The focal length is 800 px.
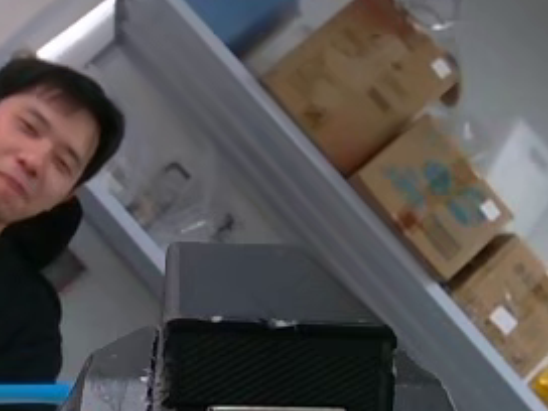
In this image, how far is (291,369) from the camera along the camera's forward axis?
0.222 ft

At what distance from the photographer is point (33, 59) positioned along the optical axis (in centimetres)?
101.4

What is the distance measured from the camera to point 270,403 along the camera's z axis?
67 millimetres

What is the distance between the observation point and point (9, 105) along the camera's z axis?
3.234 feet

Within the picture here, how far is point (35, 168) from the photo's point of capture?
982 millimetres

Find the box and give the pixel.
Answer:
(512, 303)

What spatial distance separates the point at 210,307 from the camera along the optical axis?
73 mm

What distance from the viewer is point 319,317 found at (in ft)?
0.233

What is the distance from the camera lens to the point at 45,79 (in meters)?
1.000
